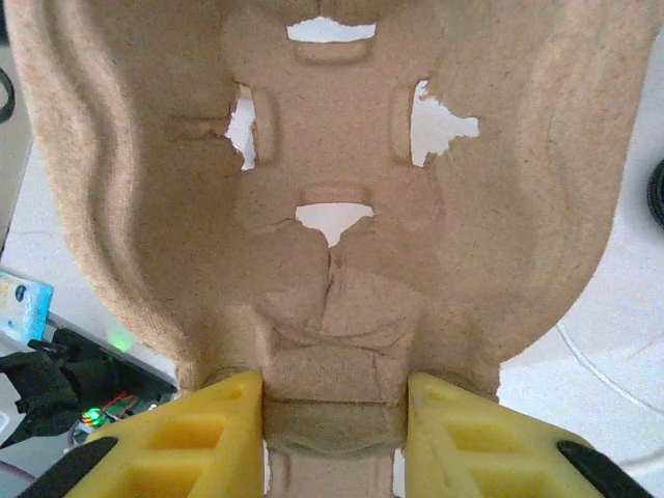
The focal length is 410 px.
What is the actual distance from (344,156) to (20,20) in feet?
0.251

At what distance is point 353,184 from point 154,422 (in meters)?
0.079

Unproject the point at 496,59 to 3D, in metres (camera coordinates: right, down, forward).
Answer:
(0.033, -0.037, 0.080)

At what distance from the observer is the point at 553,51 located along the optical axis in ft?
0.221

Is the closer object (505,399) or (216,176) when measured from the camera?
(216,176)

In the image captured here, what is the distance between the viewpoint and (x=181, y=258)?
0.301 ft

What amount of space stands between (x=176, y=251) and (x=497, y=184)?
2.79 inches

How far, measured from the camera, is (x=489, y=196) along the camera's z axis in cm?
8.8

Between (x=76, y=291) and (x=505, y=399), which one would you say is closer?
(x=505, y=399)

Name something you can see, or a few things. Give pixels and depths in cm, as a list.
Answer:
- moulded pulp cup carrier (332,156): 11.8 cm

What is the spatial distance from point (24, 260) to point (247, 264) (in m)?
0.654

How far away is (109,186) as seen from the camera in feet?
0.252

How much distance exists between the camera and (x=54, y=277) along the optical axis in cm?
57.6

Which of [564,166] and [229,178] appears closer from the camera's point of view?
[564,166]

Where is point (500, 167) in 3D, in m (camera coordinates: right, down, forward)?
(0.034, -0.016, 0.082)

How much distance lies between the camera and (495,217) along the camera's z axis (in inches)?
3.41

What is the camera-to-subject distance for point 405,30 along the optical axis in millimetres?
103

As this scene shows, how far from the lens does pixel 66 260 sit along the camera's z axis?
569mm
